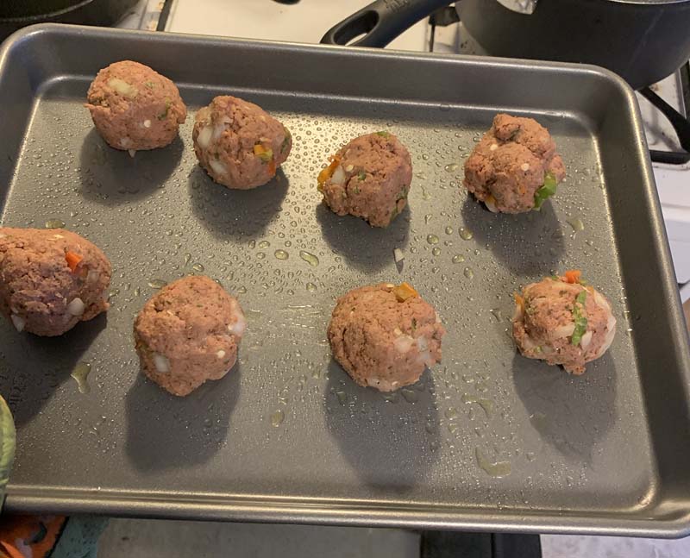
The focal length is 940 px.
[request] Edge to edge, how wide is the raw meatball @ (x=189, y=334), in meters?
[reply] 0.051m.
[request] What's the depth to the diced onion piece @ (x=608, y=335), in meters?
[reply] 0.439m.
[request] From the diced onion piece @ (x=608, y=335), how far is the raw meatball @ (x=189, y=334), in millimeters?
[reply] 193mm.
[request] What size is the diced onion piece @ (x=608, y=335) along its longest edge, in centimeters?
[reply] 2.1cm.
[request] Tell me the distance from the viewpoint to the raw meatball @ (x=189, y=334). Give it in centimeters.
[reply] 41.2cm.
